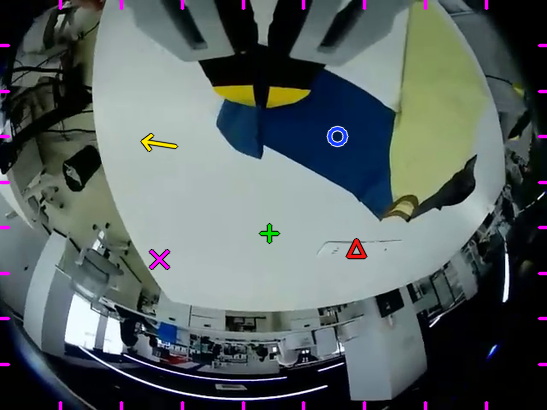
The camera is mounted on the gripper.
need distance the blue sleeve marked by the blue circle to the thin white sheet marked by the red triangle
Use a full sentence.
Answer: The vector from the blue sleeve marked by the blue circle to the thin white sheet marked by the red triangle has a length of 33.2 centimetres.
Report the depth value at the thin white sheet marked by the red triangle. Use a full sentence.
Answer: Measured from the camera, the thin white sheet marked by the red triangle is 41.3 centimetres away.
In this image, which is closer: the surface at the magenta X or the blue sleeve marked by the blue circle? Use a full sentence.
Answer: Of the surface at the magenta X and the blue sleeve marked by the blue circle, the lower depth value goes to the blue sleeve marked by the blue circle.
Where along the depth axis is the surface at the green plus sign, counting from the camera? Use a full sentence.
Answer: From the viewpoint of this photo, the surface at the green plus sign is 34.2 centimetres away.
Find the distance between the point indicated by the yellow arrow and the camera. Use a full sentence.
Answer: The photo places the point indicated by the yellow arrow at a depth of 20.6 centimetres.
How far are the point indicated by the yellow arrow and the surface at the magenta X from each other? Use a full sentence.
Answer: The point indicated by the yellow arrow and the surface at the magenta X are 34.3 centimetres apart.
